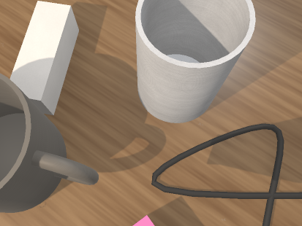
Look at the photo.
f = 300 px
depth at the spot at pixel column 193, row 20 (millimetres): 225
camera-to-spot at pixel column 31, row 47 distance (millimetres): 236
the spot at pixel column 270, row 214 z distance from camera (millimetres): 227
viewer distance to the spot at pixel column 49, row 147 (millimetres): 197
